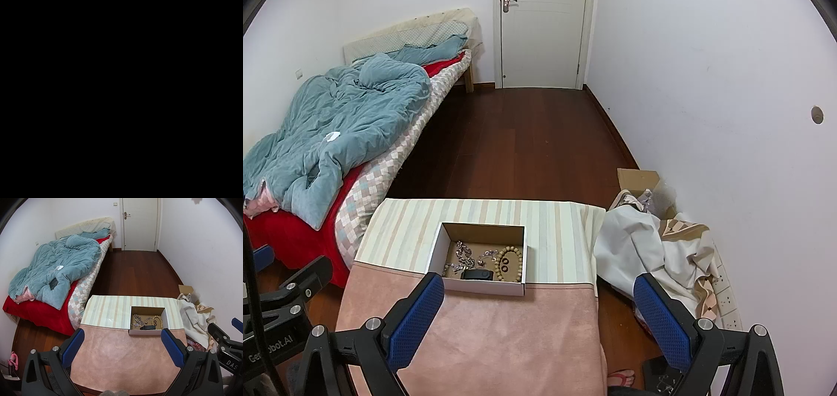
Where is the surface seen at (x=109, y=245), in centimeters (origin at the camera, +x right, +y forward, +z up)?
(-30.3, 199.9, 138.1)

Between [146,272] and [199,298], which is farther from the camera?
[146,272]

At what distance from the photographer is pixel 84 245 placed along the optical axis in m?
1.02

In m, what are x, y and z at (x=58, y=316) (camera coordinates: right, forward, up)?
(-0.423, 0.511, -0.103)

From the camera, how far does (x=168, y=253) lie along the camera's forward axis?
1.58 m

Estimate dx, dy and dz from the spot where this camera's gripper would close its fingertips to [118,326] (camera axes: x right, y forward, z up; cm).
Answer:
(-1.6, 32.7, -9.1)

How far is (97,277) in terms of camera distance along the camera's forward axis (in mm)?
1450

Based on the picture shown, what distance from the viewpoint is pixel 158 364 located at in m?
0.33

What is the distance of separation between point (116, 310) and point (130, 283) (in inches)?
34.30

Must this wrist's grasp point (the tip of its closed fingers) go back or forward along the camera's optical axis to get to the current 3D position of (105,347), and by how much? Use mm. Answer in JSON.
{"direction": "forward", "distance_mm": 260}

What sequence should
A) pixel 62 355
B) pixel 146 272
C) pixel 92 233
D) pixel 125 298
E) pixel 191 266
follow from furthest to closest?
pixel 92 233 > pixel 146 272 > pixel 191 266 > pixel 125 298 > pixel 62 355

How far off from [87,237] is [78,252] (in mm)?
1143

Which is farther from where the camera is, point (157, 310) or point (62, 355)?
point (157, 310)

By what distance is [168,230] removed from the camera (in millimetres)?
1278

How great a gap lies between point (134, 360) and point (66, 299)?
510 mm

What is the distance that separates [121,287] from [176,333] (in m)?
0.98

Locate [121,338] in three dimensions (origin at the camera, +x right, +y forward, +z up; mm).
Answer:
(-4, 419, -174)

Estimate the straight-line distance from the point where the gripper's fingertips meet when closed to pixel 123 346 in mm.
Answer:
313

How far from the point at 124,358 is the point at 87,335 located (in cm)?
21.3

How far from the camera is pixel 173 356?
7.0cm

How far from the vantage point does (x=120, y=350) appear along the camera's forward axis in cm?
38.1

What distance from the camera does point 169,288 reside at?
1.25 m

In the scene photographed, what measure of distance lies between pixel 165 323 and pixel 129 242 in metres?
2.25

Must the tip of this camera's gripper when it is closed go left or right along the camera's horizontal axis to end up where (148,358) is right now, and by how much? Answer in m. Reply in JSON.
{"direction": "right", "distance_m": 0.118}

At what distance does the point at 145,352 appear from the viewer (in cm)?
36.6

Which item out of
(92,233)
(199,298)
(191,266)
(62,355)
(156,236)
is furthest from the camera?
(156,236)
